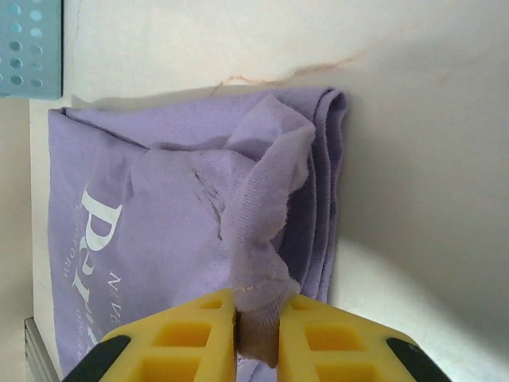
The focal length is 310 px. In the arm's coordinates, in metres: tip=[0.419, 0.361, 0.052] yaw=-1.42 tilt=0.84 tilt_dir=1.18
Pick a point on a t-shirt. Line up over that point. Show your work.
T-shirt: at (159, 215)
Going straight down, the gripper lands at: (307, 280)
Error right in the picture ≈ -0.093 m
Error up in the picture ≈ 0.014 m
Picture right, in the arm's axes = (cos(yaw), sin(yaw)) = (cos(-1.42), sin(-1.42)) = (0.150, -0.989)
Picture up, in the arm's axes = (-sin(yaw), cos(yaw)) = (0.989, 0.150)
Move = error right · picture right + error up · picture up = -0.093 · (0.150, -0.989) + 0.014 · (0.989, 0.150) = (0.000, 0.094) m
Goal = tip + move = (0.419, 0.361) + (0.000, 0.094) = (0.419, 0.455) m
Length of the move = √(0.000² + 0.094²) = 0.094 m
Lined up before moving (within 0.02 m)? 0.094 ≥ 0.02, so no
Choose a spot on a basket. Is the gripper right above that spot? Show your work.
Basket: at (28, 44)
Going straight down, the gripper lands at: (307, 280)
Error right in the picture ≈ -0.291 m
Error up in the picture ≈ 0.153 m
Picture right, in the arm's axes = (cos(yaw), sin(yaw)) = (cos(-1.42), sin(-1.42)) = (0.150, -0.989)
Picture up, in the arm's axes = (-sin(yaw), cos(yaw)) = (0.989, 0.150)
Move = error right · picture right + error up · picture up = -0.291 · (0.150, -0.989) + 0.153 · (0.989, 0.150) = (0.108, 0.311) m
Goal = tip + move = (0.419, 0.361) + (0.108, 0.311) = (0.527, 0.672) m
Length of the move = √(0.108² + 0.311²) = 0.329 m
Lined up (within 0.02 m)? 0.329 ≥ 0.02, so no
